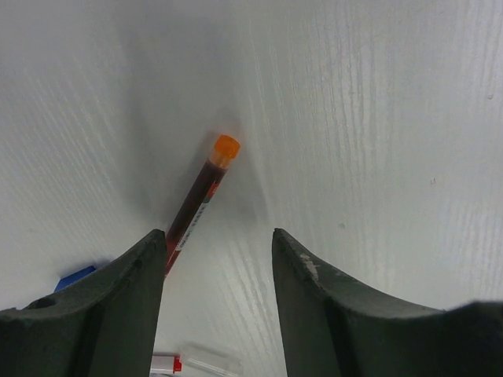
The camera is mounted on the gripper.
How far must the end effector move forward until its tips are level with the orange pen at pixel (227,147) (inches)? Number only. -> 0.7
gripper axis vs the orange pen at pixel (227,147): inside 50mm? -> Yes.
